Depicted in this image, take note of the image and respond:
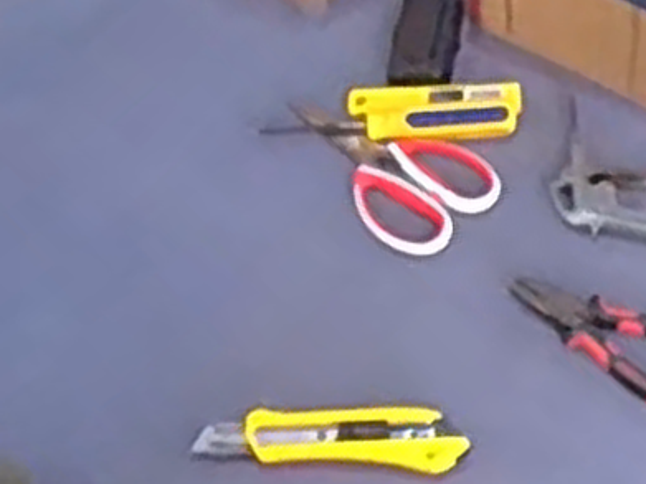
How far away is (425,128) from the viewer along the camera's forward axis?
3.205 feet

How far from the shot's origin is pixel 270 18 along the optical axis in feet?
3.554

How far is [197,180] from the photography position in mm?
977

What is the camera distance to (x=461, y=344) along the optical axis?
857 millimetres

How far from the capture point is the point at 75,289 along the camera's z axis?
942 mm

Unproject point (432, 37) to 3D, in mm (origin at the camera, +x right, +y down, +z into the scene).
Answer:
(89, -168, 1029)

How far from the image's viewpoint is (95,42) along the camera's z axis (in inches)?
42.36

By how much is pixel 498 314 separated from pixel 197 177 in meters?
0.261

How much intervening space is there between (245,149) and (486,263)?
0.215 meters

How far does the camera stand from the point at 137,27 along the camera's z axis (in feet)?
3.553

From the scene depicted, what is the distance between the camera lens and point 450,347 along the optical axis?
0.855 meters

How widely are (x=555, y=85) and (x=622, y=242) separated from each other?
17.5cm

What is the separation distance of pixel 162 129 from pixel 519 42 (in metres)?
0.299

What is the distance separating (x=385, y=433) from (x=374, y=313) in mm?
92

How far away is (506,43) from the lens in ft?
3.482

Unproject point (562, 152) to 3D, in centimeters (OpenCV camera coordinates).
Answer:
(17.9, -6.7, 93.9)

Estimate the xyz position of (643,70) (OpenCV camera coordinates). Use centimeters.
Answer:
(24.4, -13.0, 94.6)

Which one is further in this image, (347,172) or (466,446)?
(347,172)

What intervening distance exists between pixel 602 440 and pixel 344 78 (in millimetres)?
362
